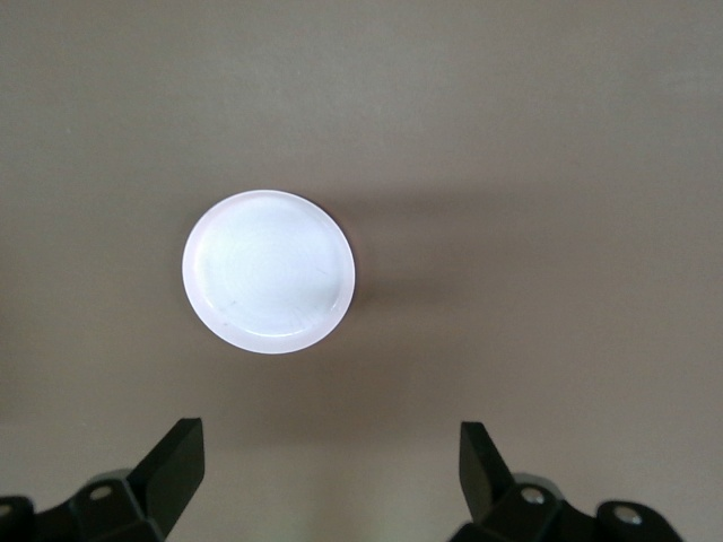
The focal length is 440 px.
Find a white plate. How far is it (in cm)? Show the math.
Position in the image: (267, 259)
Endpoints: (183, 271), (354, 271)
Size in pixels = 354 - 183 = 171 px
True size ≈ 18.4 cm
Distance from the camera = focal length * true size / size in pixels = 440 * 18.4 / 171 = 47.3 cm
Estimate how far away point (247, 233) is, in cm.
47.4
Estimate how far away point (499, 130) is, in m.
0.46
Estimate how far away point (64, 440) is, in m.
0.54
